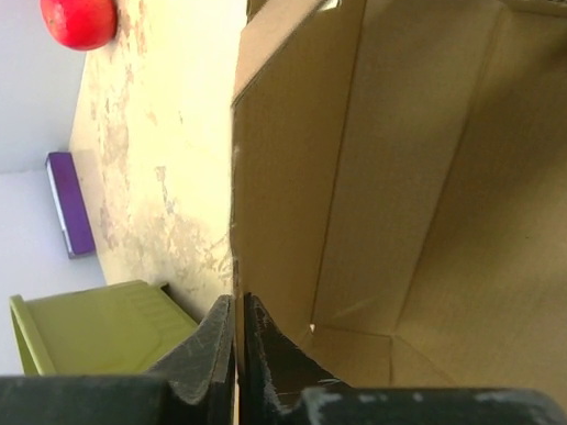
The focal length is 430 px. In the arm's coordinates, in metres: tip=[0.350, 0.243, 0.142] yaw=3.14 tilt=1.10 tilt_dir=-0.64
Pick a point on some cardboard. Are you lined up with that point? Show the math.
Cardboard: pixel (409, 136)
Going straight down, the gripper lands at: (443, 250)
Error right in the image ≈ -0.014 m
Error up in the image ≈ 0.053 m
Image right, in the arm's axes = (cos(yaw), sin(yaw)) = (cos(3.14), sin(3.14)) = (-1.000, 0.002)
Image up, in the arm's axes = (-sin(yaw), cos(yaw)) = (-0.002, -1.000)
Move = error right × image right + error up × image up = -0.014 × (-1.000, 0.002) + 0.053 × (-0.002, -1.000) = (0.014, -0.053) m
New position = tip + move = (0.350, 0.243) + (0.014, -0.053) = (0.364, 0.190) m
Length of the move = √(0.014² + (-0.053)²) = 0.055 m
Lined up (within 0.02 m)? 0.055 ≥ 0.02, so no
